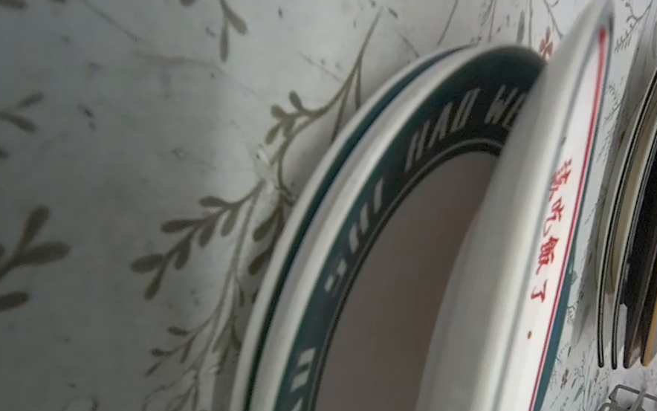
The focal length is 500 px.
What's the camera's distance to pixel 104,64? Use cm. 9.2 cm
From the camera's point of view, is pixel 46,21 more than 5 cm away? yes
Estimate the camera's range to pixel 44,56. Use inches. 3.4 in
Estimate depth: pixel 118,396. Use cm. 10.1 cm
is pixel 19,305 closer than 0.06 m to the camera no
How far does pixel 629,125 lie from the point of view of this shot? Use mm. 322 mm
